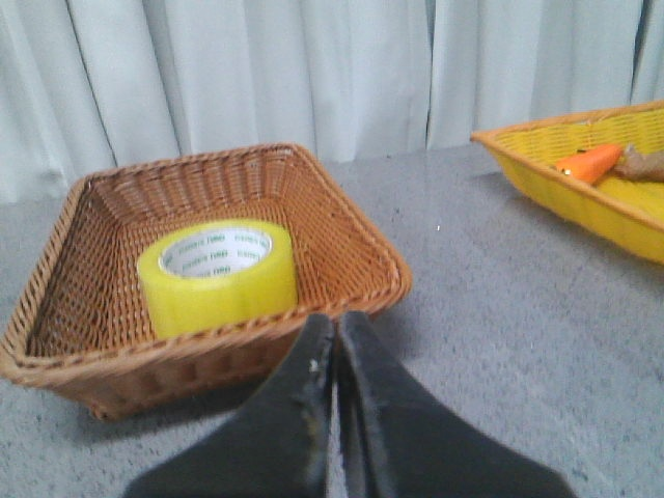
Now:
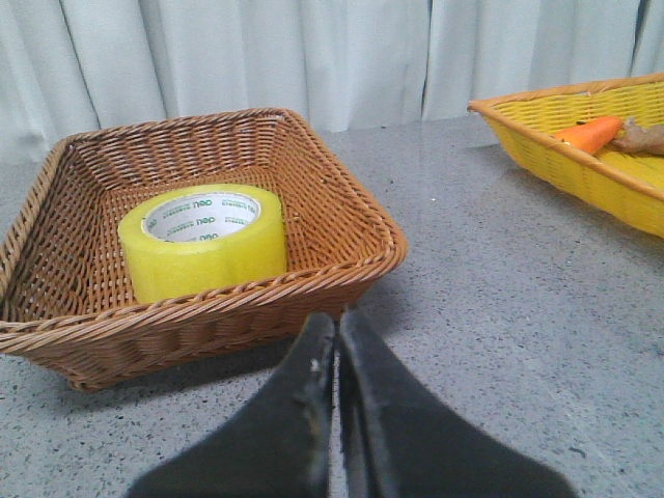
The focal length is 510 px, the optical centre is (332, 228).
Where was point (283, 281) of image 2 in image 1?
[294, 315]
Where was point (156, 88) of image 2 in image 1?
[170, 126]
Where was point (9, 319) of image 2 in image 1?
[36, 353]
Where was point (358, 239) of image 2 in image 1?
[365, 271]
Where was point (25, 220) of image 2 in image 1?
[48, 258]
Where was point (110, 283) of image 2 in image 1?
[128, 316]
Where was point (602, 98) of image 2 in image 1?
[602, 126]
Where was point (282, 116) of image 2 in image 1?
[291, 151]
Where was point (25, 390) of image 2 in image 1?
[49, 421]
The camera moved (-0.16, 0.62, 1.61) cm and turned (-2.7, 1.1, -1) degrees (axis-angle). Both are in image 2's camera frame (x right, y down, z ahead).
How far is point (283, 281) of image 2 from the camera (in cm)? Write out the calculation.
In image 1: (294, 315)
Lens distortion: small
Without the rotation = (294, 315) rotated by (2.7, -1.1, 1) degrees = (283, 290)
Parallax in y = 290 - 281 = 9 px, too small to triangulate
Depth by eye ≈ 27.9 cm
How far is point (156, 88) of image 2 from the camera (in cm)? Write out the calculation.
In image 1: (170, 126)
Lens distortion: small
Without the rotation = (170, 126) rotated by (2.7, -1.1, 1) degrees = (159, 97)
Parallax in y = 97 - 88 = 9 px, too small to triangulate
Depth by eye ≈ 62.8 cm
